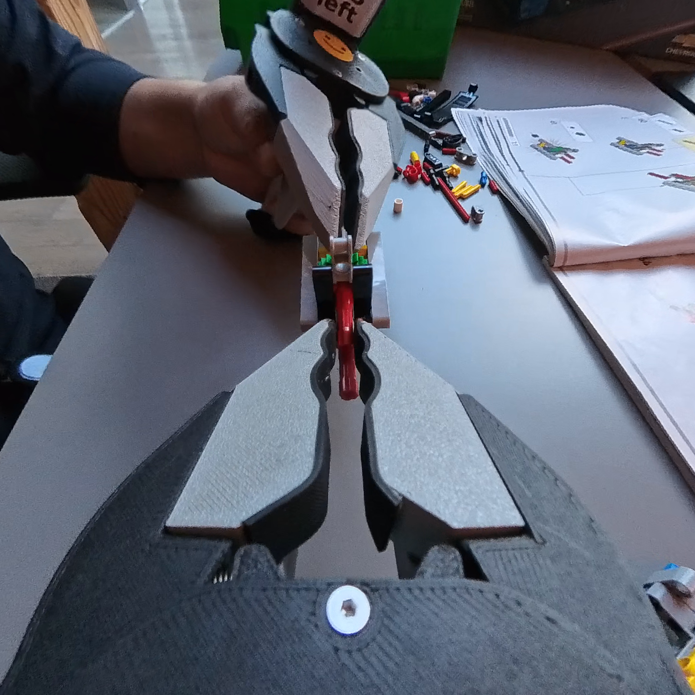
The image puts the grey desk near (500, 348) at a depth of 8.9 inches.
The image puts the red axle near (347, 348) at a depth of 5.6 inches.
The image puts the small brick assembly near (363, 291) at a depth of 6.1 inches.
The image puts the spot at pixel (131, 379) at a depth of 8.4 inches.
